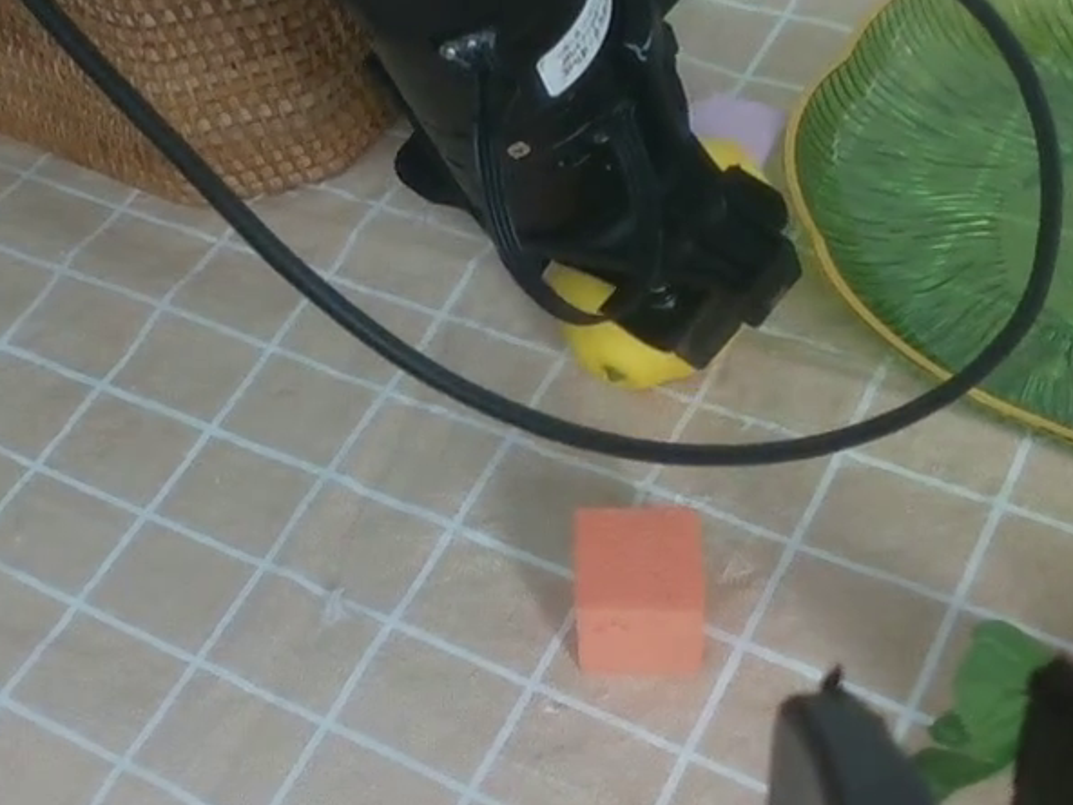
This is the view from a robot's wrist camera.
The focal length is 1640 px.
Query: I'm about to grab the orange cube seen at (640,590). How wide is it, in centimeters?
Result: 3.6 cm.
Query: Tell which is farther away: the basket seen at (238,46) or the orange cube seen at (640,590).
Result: The basket.
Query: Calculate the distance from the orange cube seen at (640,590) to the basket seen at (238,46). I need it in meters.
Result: 0.248 m.
